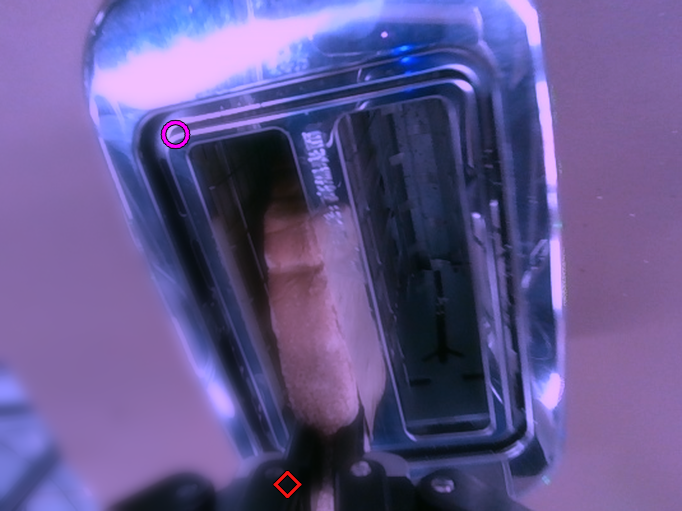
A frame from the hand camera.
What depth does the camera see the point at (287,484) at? 115 mm
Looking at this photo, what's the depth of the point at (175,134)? 166 mm
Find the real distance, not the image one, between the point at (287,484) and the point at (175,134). 114 mm
